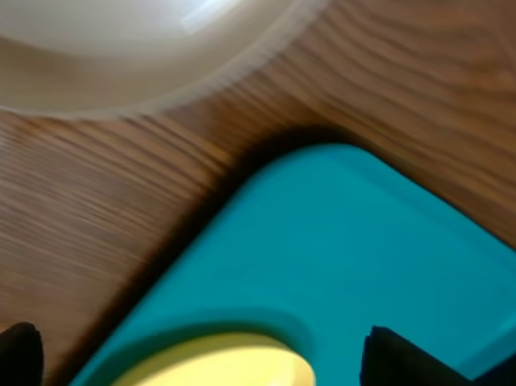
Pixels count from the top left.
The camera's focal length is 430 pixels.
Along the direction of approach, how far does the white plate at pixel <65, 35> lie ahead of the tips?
The white plate at pixel <65, 35> is 95 millimeters ahead.

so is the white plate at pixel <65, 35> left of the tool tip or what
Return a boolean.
true

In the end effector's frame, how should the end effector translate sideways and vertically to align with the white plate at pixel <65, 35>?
The in-plane displacement from the gripper axis to the white plate at pixel <65, 35> amounts to 50 millimeters to the left and 55 millimeters up.

